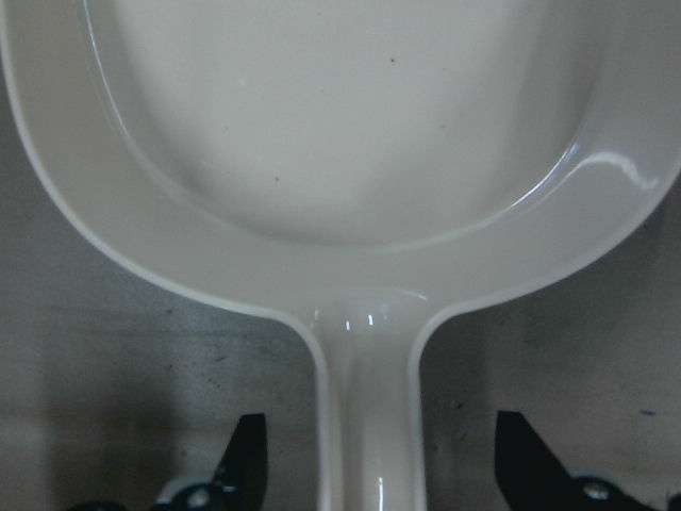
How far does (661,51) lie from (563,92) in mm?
36

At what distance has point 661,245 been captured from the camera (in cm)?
20.5

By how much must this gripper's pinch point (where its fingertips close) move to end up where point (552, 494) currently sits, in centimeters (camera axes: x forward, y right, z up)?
(-4.8, 3.6, 0.3)

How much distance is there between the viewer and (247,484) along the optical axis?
12.1 centimetres

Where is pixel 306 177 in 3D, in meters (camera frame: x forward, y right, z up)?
(0.201, -0.015, 0.032)

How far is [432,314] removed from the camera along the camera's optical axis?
0.141 m

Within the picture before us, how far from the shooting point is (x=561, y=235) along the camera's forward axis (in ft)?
0.527

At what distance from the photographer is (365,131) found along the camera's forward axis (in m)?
0.198

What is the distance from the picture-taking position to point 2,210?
20.5 cm

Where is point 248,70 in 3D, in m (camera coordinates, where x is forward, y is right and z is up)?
(0.195, -0.037, 0.073)

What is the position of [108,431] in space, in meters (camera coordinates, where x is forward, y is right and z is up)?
(0.217, -0.103, -0.077)

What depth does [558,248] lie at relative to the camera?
6.03 inches

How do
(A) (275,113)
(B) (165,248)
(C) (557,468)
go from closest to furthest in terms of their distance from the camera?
(C) (557,468)
(B) (165,248)
(A) (275,113)

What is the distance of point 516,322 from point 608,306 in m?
0.039

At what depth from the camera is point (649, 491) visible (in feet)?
0.716

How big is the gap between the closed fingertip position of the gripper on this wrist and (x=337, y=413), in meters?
0.024

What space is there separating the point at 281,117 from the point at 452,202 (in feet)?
0.253

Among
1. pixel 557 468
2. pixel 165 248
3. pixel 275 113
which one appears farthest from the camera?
pixel 275 113

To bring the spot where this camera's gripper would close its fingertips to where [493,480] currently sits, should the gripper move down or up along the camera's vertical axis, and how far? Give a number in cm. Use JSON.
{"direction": "down", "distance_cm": 4.2}

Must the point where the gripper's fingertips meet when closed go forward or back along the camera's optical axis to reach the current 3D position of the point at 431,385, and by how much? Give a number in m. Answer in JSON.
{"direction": "forward", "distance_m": 0.053}

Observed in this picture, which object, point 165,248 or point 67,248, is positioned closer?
point 165,248

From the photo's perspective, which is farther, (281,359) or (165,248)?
(281,359)

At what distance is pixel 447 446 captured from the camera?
21.6 cm

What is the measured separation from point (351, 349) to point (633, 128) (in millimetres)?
122

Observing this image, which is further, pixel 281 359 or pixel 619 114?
pixel 281 359

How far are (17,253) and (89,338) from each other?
4.6cm

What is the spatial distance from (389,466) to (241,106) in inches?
5.93
